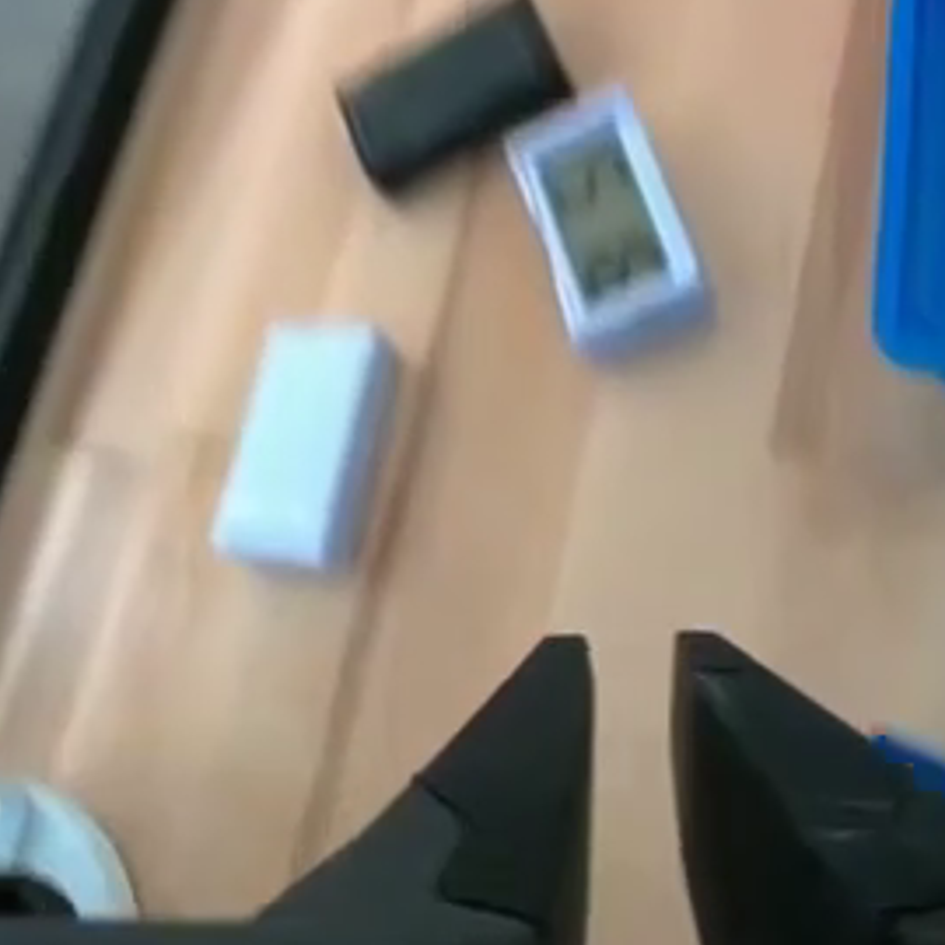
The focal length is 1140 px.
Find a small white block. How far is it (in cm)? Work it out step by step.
Location: (306, 453)
Edges: (276, 566), (345, 323)
Span in pixels = sqrt((345 - 276)^2 + (566 - 323)^2) = 253 px
Real span ≈ 6.6 cm
Depth = focal length * real span / span in pixels = 1140 * 6.6 / 253 = 29.7 cm
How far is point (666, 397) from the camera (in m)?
0.28
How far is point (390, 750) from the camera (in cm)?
28.0
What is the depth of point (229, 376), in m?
0.33
